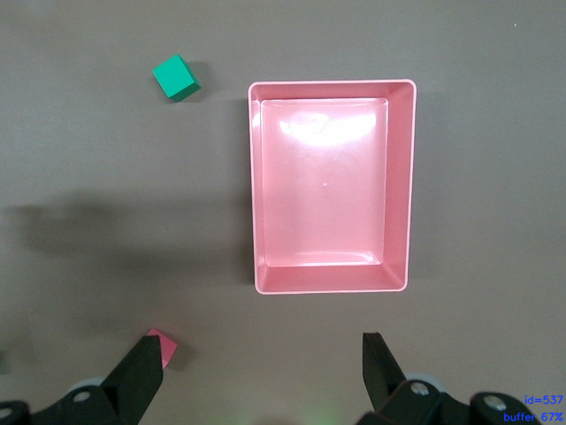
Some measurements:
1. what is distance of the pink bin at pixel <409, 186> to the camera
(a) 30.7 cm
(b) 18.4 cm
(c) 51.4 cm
c
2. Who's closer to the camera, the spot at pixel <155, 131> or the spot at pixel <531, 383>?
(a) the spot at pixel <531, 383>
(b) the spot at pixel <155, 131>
b
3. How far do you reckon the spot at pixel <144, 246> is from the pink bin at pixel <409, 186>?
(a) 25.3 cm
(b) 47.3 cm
b
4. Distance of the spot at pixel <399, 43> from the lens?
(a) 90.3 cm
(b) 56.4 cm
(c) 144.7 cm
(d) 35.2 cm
b
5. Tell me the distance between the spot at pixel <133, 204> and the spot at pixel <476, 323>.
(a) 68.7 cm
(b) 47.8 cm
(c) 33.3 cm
a
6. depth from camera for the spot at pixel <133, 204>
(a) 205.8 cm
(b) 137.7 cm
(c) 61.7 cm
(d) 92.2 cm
c
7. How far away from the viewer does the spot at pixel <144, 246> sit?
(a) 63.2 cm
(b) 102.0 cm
a
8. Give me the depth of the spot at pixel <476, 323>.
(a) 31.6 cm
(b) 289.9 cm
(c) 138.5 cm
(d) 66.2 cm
d
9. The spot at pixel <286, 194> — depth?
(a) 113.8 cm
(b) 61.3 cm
b
